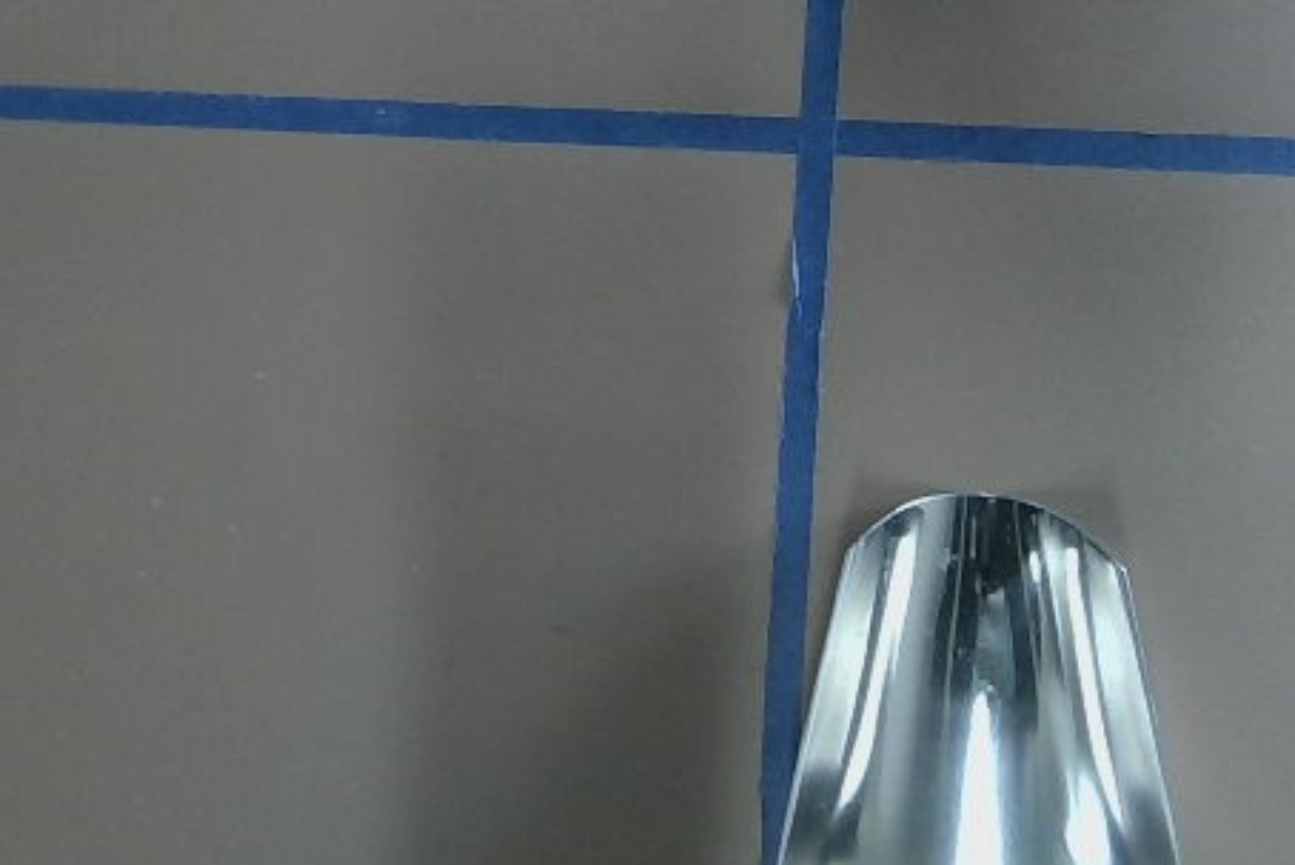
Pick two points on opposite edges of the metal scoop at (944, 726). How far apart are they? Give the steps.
Actual span ≈ 8.6 cm
Opposite edges: (805, 726), (1153, 726)
Span in the image = 1153 - 805 = 348 px
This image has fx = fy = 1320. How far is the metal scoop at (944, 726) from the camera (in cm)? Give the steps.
Depth = focal length * actual span / span in the image = 1320 * 8.6 / 348 = 32.6 cm
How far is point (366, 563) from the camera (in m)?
0.365
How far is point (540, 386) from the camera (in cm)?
36.3
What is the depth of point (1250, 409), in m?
0.344
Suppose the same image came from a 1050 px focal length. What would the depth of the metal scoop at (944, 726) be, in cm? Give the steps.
Depth = focal length * actual span / span in the image = 1050 * 8.6 / 348 = 25.9 cm
